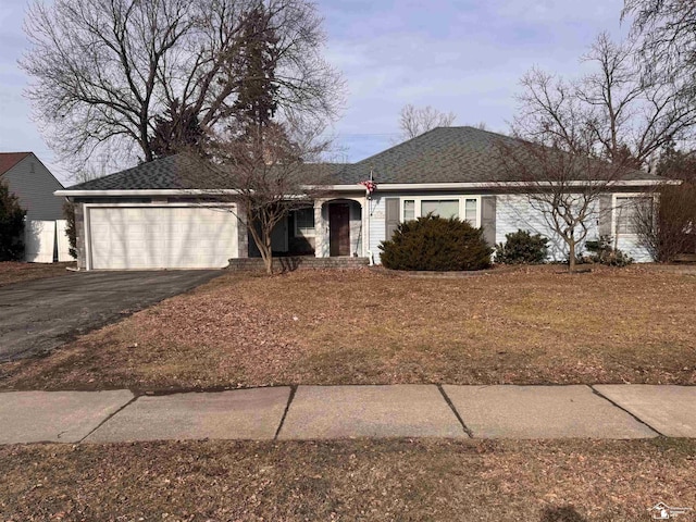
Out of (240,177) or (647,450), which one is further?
(240,177)

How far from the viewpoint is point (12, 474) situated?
3064 mm

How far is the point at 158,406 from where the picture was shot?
4230 mm

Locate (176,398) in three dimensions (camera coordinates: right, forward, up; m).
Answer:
(-1.55, 4.41, -1.24)

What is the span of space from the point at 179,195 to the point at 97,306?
7.49 metres

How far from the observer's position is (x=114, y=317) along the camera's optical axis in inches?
317

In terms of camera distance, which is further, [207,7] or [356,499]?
[207,7]

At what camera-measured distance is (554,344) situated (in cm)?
593

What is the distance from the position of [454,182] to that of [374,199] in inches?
99.3

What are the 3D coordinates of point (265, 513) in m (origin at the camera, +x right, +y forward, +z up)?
(-0.44, 2.63, -1.36)

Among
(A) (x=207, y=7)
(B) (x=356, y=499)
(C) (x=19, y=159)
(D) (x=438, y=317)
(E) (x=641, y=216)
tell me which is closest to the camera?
(B) (x=356, y=499)

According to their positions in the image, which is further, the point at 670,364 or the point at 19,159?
the point at 19,159

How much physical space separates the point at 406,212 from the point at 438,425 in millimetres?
12320

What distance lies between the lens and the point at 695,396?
4.27 metres

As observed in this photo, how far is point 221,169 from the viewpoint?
12906 mm

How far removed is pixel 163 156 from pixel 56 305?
67.0 feet

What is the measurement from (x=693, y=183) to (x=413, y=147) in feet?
29.0

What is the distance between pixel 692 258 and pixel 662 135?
17.4 metres

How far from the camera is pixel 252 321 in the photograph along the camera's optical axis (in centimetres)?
753

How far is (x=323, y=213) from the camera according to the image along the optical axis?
16828 millimetres

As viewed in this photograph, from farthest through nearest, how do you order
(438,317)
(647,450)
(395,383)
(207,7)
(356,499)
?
(207,7) → (438,317) → (395,383) → (647,450) → (356,499)

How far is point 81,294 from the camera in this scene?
10742mm

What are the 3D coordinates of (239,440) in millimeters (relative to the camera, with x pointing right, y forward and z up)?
(-775, 3504, -1290)
